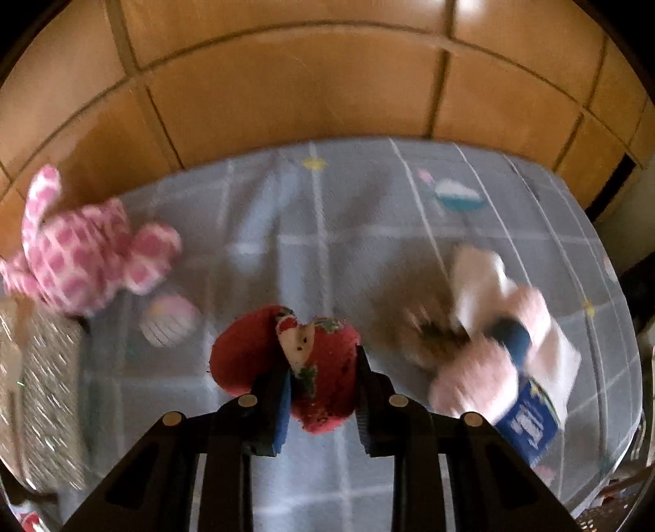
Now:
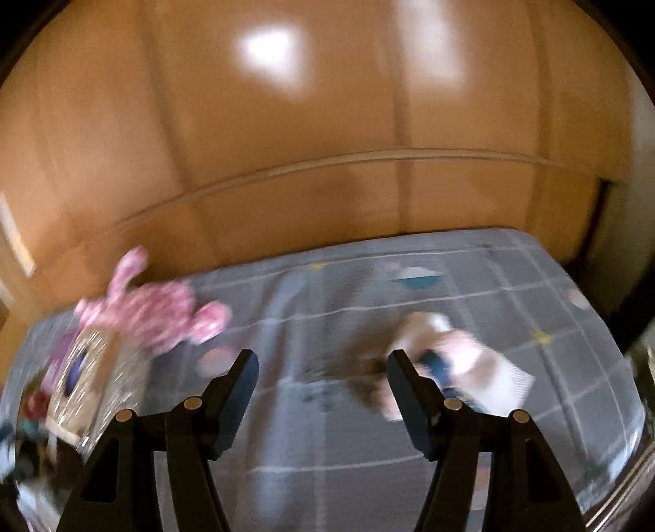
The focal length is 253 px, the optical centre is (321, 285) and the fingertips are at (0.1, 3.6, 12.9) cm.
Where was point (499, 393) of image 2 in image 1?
[559, 379]
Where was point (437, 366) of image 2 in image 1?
[514, 343]
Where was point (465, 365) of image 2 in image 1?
[538, 343]
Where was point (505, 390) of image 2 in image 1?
[563, 375]
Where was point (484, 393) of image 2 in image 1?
[550, 380]
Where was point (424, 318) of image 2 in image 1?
[482, 260]
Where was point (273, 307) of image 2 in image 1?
[249, 227]
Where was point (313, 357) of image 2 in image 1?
[321, 309]
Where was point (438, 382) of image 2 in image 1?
[515, 365]
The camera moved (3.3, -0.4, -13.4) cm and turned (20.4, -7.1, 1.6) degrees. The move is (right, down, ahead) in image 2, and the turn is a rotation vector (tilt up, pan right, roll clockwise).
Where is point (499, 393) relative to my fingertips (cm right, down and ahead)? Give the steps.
Match in image 1: (559, 379)
Lens distortion: too large to triangulate
Depth by eye: about 20.6 cm
Right of the camera: about 19.4 cm
Down from the camera: about 11.8 cm
Offset = (right, down, depth) - fingertips = (19.4, 11.8, 20.6) - (0.1, 3.6, 12.9) = (19.3, 8.2, 7.7) cm
Between the fingers? no
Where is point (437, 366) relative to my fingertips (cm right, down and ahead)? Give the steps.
Match in image 1: (514, 343)
Lens distortion: too large to triangulate
Depth by eye: about 22.2 cm
Right of the camera: about 11.4 cm
Down from the camera: about 8.0 cm
Offset = (right, down, depth) - fingertips = (11.4, 8.0, 22.2) - (0.1, 3.6, 12.9) = (11.3, 4.4, 9.3) cm
Between the fingers? no
